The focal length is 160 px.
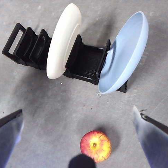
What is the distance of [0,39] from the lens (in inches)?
25.20

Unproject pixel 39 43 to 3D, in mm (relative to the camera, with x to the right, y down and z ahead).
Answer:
(-138, -125, 490)

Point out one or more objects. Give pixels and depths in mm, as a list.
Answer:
- apple (95,146): 356 mm

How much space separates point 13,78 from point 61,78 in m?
0.19

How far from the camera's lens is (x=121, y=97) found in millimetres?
437

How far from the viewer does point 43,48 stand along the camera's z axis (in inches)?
20.02

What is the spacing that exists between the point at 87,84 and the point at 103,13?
0.26m

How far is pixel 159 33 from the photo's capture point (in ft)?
1.53

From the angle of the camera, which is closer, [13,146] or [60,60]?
[13,146]

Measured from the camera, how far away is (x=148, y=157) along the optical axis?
0.361ft

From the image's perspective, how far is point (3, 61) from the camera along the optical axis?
0.60 metres

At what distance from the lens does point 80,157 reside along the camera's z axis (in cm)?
18.7

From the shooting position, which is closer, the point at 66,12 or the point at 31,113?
the point at 66,12

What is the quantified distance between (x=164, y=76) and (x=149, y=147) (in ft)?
1.19

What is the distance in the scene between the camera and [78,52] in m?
0.49

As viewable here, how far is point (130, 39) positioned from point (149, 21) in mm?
151

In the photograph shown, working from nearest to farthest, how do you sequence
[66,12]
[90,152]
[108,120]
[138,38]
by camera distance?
1. [138,38]
2. [66,12]
3. [90,152]
4. [108,120]

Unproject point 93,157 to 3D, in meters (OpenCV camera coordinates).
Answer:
(0.020, 0.162, 0.349)
